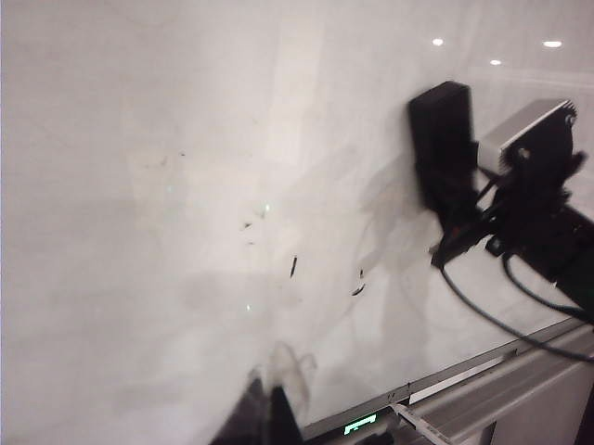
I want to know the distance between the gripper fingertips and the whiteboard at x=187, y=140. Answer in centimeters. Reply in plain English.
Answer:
The gap is 20.6 centimetres.
